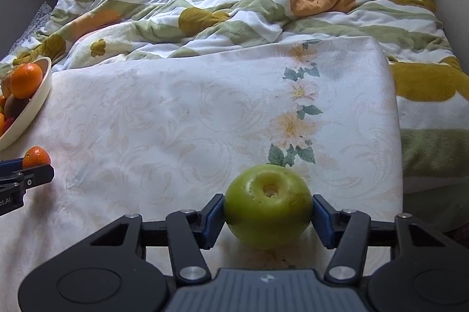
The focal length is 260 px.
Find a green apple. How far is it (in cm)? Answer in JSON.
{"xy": [267, 204], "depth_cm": 11.3}
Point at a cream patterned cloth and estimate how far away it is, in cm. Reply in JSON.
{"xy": [148, 138], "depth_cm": 21.6}
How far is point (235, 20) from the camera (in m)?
0.53
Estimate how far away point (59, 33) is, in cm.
70.1
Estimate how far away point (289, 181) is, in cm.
12.1
